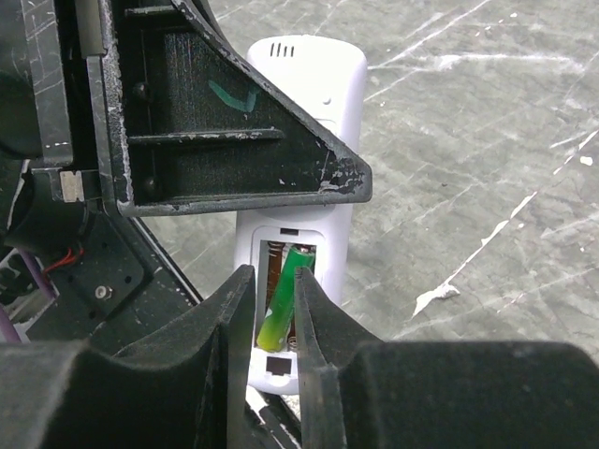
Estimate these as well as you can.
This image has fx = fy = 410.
> The spot at [595, 173] is how far from the camera?
[A] 15.5 in [B] 10.5 in [C] 4.8 in [D] 7.1 in
B
> The spot at [454, 285] is how far from the camera?
[A] 6.1 in [B] 10.5 in [C] 3.6 in
B
> The spot at [114, 260] is how far from the camera?
[A] 12.9 in [B] 6.2 in
A
> The spot at [25, 229] is how far from the camera?
[A] 11.3 in [B] 5.3 in [C] 2.5 in
A
> The spot at [274, 65] is how far from the camera?
[A] 19.1 in [B] 5.6 in [C] 10.4 in
B
> The spot at [414, 50] is how far from the camera?
[A] 3.0 in [B] 6.2 in [C] 1.5 in [D] 12.8 in
D
> So how far away from us is the spot at [387, 279] in this picture?
[A] 11.0 in [B] 17.8 in
A
